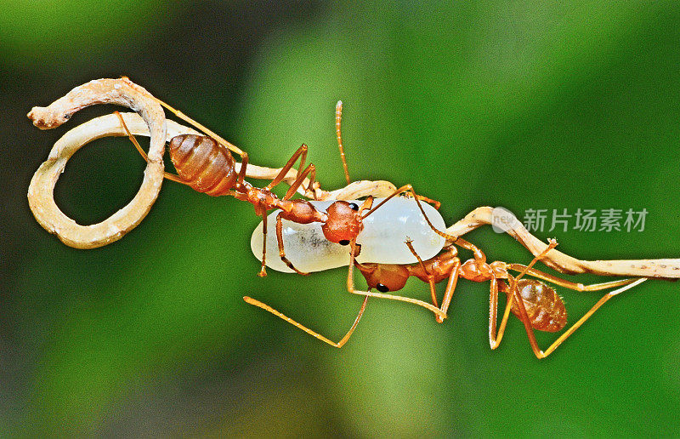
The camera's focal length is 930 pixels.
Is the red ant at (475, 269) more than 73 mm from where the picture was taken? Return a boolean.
false
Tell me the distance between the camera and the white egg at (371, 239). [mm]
37 mm
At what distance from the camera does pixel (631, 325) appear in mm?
42 mm
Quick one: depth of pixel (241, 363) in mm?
49 mm
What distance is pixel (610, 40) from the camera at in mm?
43 mm
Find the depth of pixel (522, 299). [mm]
41 mm
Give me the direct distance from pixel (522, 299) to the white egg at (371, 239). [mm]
8 mm
